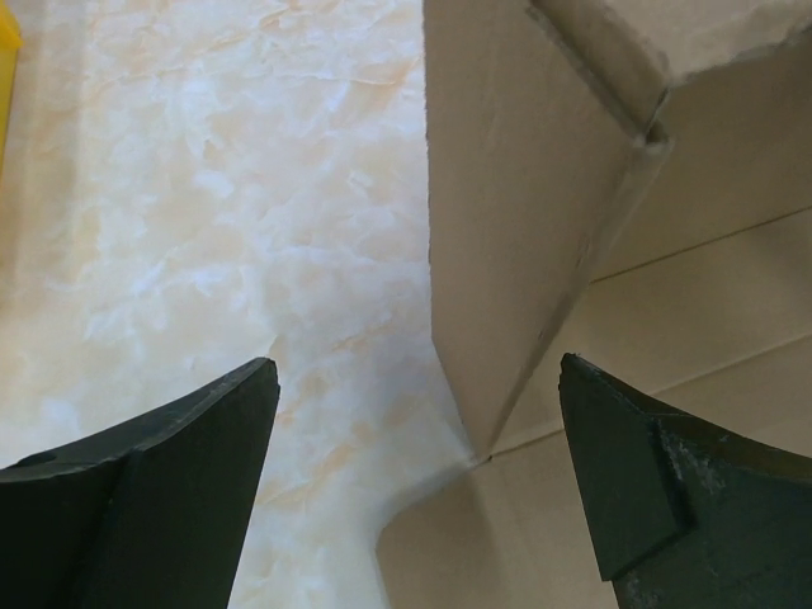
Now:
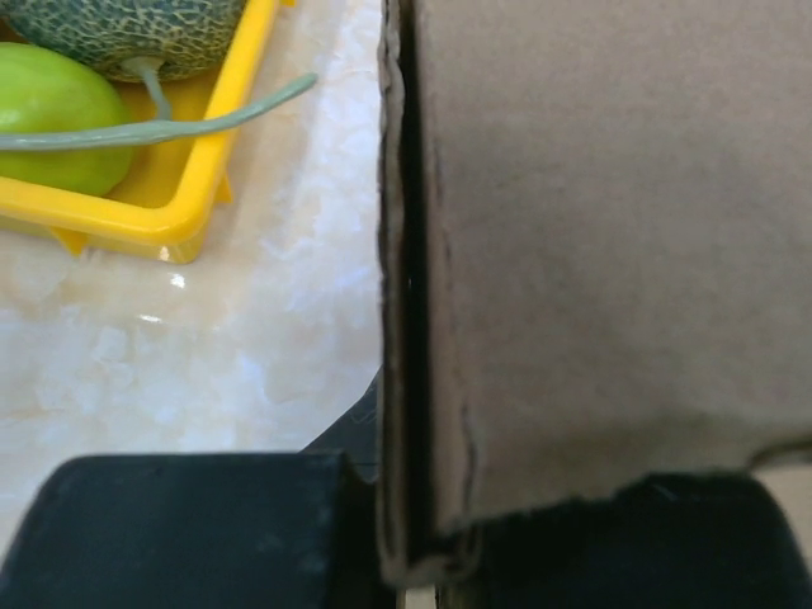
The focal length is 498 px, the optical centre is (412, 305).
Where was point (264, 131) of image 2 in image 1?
[27, 176]
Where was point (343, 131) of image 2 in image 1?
[108, 144]
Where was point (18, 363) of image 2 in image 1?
out of view
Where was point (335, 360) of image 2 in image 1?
[145, 370]
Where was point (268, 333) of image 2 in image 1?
[70, 368]
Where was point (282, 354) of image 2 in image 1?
[88, 384]
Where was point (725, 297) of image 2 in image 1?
out of view
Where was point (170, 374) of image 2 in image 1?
out of view
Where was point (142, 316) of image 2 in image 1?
out of view
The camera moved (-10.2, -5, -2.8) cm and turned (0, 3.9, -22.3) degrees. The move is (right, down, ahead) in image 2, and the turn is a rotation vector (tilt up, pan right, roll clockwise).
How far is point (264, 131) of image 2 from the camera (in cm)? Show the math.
Match in image 1: (27, 176)
Lens distortion: small
Without the rotation = (27, 176) rotated by (0, -3.9, 22.3) degrees = (55, 19)
Disparity in x = 55 − 264 = -209 px
Pixels from centre = 55 − 412 = -357 px
Depth = (focal length × move right − pixels from centre × move ahead) ÷ disparity = (498 × (-10.2) − (-357) × (-2.8)) ÷ (-209) = (-5079.6 − 999.6) ÷ (-209) = -6079.2 ÷ (-209) = 29.1 cm
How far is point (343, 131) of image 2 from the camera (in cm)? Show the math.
Match in image 1: (108, 144)
Lens distortion: small
Without the rotation = (108, 144) rotated by (0, -3.9, 22.3) degrees = (149, 23)
Disparity in x = 149 − 343 = -194 px
Pixels from centre = 149 − 412 = -263 px
Depth = (focal length × move right − pixels from centre × move ahead) ÷ disparity = (498 × (-10.2) − (-263) × (-2.8)) ÷ (-194) = (-5079.6 − 736.4) ÷ (-194) = -5816 ÷ (-194) = 30.0 cm
